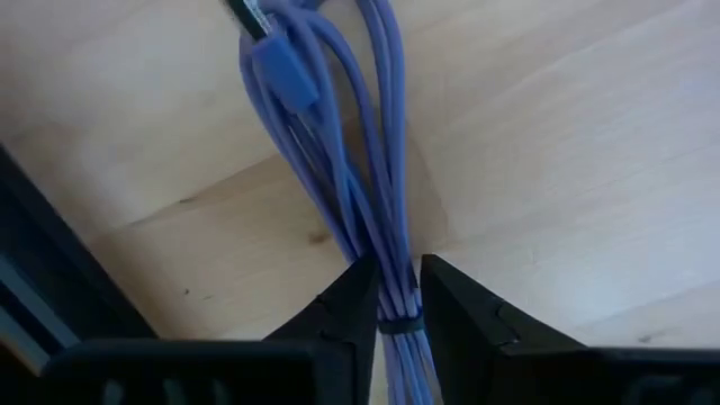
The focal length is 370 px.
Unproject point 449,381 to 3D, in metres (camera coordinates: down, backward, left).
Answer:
(0.038, -0.079, -0.019)

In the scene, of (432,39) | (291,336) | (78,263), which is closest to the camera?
(291,336)

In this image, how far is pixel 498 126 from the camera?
0.304ft

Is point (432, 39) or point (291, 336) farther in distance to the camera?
point (432, 39)

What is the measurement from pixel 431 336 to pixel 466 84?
0.207 ft

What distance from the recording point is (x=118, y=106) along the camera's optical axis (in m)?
0.096

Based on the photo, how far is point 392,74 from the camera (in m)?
0.085

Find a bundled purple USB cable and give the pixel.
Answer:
[338, 169]

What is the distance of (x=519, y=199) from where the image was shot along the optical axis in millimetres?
100

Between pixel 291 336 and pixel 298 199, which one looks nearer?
pixel 291 336

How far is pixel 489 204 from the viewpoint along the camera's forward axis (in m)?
0.101

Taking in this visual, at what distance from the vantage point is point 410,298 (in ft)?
0.340

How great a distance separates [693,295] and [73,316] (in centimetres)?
18.5

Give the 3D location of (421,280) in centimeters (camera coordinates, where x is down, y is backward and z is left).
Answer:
(2.0, -9.7, -1.5)

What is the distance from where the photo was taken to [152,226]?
0.357ft

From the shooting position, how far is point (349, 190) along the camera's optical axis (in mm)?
94

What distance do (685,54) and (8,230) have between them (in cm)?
17.7

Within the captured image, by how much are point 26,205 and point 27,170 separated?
0.010 meters
